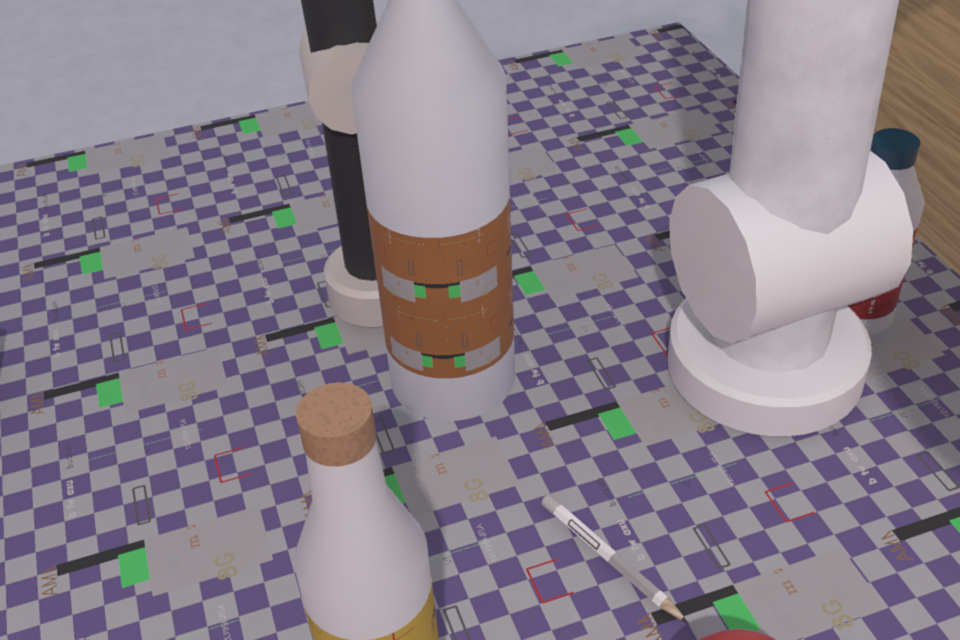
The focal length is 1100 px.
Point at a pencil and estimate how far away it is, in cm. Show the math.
Position in the image: (611, 556)
Endpoints: (544, 497), (688, 624)
Apparent size = √((688 − 544)² + (624 − 497)²) = 192 px
True size ≈ 11.7 cm
Depth = focal length × true size / apparent size = 1100 × 11.7 / 192 = 67.0 cm
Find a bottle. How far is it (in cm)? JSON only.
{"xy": [357, 530], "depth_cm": 45.9}
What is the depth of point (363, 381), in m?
0.777
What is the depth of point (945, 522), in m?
0.664
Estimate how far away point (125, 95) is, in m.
2.898
